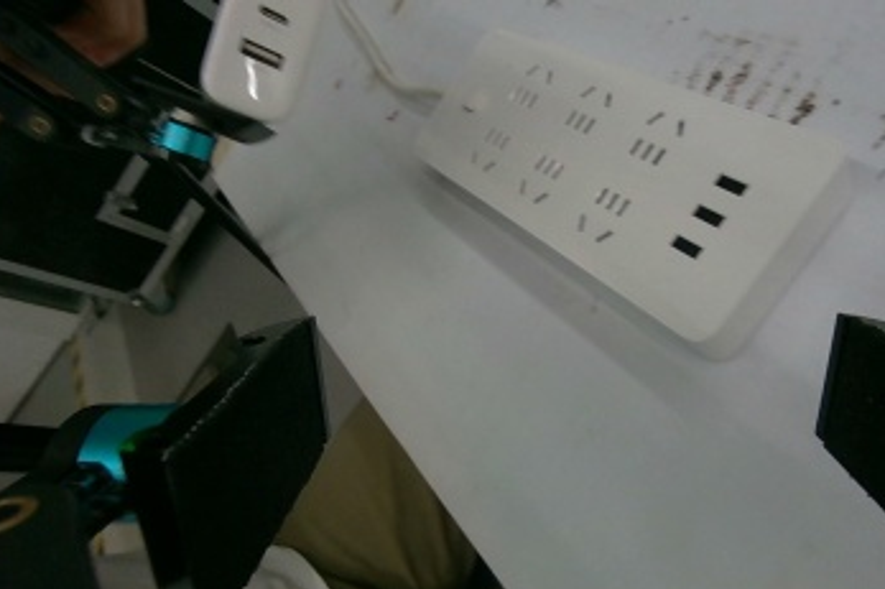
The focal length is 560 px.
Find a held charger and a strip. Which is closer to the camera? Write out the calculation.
Held charger: pixel (261, 39), depth ~ 17.1 cm
Strip: pixel (633, 174), depth ~ 23.2 cm
Compare the depths: 17.1 < 23.2
Answer: held charger
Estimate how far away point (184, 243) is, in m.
2.177
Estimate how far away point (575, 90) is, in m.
0.265
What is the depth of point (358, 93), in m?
0.436
